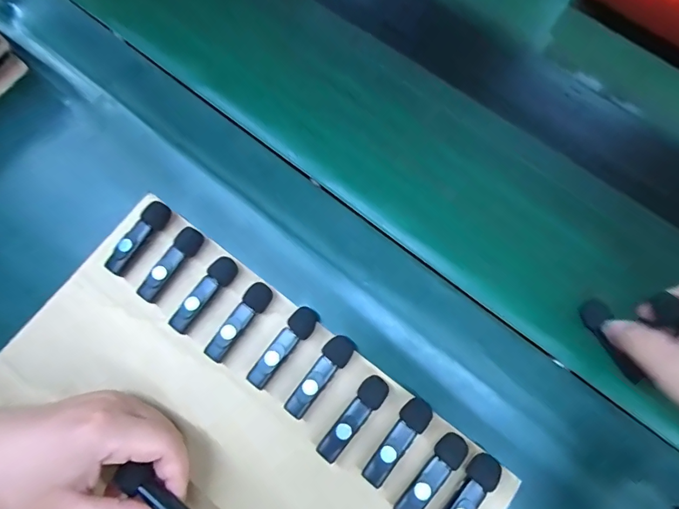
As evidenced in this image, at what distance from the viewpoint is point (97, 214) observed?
0.430 metres

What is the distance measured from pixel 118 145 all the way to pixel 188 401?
242mm

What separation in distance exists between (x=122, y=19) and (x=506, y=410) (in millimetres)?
794

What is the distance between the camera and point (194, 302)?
30.9 cm

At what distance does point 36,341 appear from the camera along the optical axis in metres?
0.322

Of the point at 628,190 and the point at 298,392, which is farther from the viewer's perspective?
the point at 628,190

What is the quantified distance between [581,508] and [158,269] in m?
0.363

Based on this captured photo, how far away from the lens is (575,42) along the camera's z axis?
2.900 ft

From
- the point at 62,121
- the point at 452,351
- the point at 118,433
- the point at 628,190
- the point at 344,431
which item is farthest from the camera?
the point at 628,190

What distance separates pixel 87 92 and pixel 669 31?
54.5 cm

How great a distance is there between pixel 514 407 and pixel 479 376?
3.6 centimetres

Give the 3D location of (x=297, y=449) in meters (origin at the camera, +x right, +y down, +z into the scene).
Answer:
(-0.029, 0.137, 0.293)

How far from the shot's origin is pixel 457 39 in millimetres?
960

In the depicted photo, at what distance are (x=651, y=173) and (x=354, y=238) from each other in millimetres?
1041

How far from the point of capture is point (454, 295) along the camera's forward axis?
32.1cm

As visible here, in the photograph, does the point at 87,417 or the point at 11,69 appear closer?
the point at 87,417

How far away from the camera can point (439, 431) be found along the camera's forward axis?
29.1 centimetres

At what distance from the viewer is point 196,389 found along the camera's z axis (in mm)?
368

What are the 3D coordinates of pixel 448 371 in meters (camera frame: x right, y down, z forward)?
(0.080, 0.086, 0.310)

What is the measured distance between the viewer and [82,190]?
1.355 feet

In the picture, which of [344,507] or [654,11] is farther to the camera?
[654,11]

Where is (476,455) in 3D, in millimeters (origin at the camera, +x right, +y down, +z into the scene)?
(93, 137, 285)

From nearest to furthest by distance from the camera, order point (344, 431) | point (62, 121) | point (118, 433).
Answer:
point (118, 433), point (344, 431), point (62, 121)
